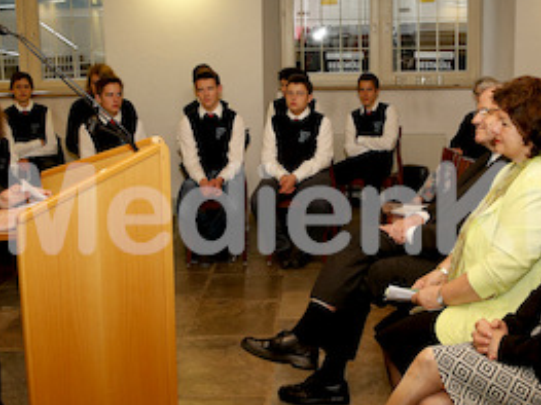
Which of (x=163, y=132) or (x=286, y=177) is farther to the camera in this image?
(x=163, y=132)

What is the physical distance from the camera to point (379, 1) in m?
7.83

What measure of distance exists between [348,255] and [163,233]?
1.07m

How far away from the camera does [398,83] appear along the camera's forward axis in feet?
25.9

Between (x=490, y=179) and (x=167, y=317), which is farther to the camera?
(x=490, y=179)

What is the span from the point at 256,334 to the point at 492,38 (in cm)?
462

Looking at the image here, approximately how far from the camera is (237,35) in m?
7.02

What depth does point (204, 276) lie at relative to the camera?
516 cm

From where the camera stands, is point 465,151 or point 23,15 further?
point 23,15

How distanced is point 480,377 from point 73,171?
4.11ft

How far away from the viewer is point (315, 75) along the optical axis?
7.96m

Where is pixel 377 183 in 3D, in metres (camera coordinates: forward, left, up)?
(6.14, -0.80, 0.14)

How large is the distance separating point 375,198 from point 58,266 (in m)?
3.93

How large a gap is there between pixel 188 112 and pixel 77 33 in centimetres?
263

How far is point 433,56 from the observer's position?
7893mm

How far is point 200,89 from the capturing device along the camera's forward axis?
5.75 metres

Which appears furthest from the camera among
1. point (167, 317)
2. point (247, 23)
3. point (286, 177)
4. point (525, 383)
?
point (247, 23)

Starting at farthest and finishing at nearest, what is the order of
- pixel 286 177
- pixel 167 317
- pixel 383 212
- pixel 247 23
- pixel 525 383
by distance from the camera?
1. pixel 247 23
2. pixel 286 177
3. pixel 383 212
4. pixel 167 317
5. pixel 525 383

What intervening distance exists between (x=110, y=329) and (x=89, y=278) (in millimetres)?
173

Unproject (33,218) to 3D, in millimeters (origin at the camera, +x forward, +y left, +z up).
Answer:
(1906, 540, -38)

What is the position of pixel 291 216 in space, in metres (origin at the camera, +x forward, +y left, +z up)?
(5.67, -0.14, -0.10)

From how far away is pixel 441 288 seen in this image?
2573 mm

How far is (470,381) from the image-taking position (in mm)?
2019
